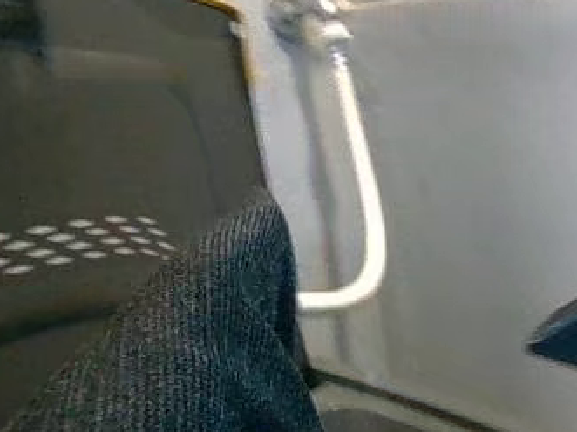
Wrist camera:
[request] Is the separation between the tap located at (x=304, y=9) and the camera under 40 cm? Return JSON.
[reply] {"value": false}
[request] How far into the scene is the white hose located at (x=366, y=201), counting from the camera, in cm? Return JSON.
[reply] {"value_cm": 68.2}
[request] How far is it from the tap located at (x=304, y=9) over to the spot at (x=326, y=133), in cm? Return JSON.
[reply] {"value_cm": 15.4}
